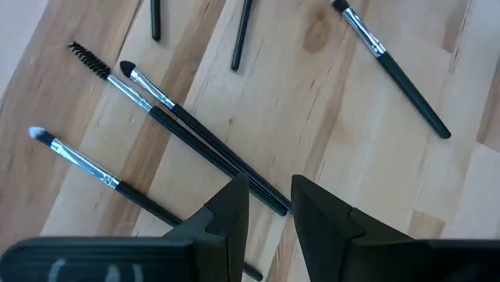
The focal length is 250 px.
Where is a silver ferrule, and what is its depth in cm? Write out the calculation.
Position in the image: (59, 147)
Opposite edges: (51, 142), (117, 184)
Size in pixels = √((117 − 51)² + (184 − 142)²) = 78 px
Real size ≈ 4.1 cm
Depth = focal length × real size ÷ size in pixels = 250 × 4.1 ÷ 78 = 13.1 cm
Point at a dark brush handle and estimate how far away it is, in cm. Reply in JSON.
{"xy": [386, 59], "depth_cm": 18.0}
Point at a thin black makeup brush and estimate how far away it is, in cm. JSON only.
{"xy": [39, 133], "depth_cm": 13.4}
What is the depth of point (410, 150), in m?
0.19
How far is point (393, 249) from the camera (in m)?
0.04
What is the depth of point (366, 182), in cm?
17.9
